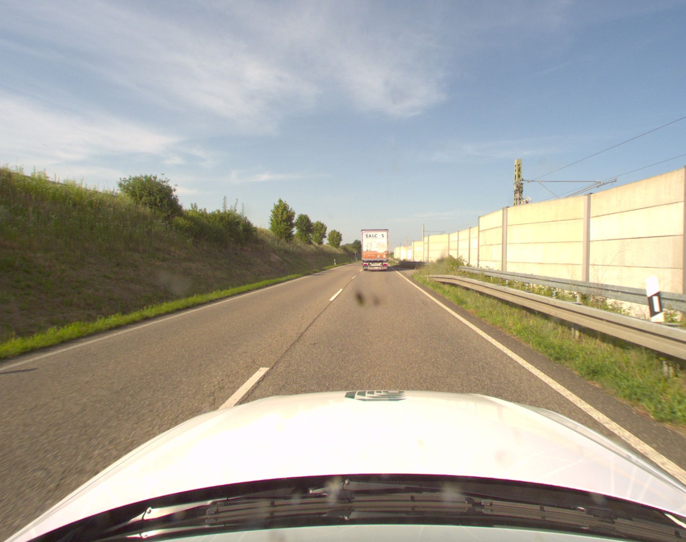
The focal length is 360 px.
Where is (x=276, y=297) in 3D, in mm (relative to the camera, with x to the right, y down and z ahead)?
(-2456, 949, 13913)

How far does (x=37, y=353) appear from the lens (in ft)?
20.8

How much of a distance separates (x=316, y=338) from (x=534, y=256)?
49.3ft

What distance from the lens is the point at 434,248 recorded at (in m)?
47.7

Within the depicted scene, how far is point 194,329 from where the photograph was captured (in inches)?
317

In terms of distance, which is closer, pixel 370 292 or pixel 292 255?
pixel 370 292

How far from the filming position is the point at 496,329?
7224 mm

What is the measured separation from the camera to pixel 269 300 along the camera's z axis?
1298cm

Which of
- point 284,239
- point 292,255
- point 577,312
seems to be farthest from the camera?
point 284,239

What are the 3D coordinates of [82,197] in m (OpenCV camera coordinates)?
(-11.98, -3.41, 17.68)

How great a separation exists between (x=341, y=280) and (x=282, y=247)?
22457mm

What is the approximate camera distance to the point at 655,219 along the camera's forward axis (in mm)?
11159

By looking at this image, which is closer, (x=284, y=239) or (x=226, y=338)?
(x=226, y=338)

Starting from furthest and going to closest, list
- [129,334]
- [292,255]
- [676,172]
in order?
[292,255]
[676,172]
[129,334]

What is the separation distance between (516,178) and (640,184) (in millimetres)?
10507

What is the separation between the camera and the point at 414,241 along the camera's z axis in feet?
228

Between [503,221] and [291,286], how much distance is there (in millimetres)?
12201

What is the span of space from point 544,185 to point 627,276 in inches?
435

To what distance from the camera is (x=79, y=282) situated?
1221cm

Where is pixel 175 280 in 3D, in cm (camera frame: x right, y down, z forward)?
(-736, 40, 1678)

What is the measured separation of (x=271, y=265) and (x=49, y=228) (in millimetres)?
18884

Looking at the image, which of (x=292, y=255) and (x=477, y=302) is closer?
(x=477, y=302)

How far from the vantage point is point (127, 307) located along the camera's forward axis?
40.6 feet
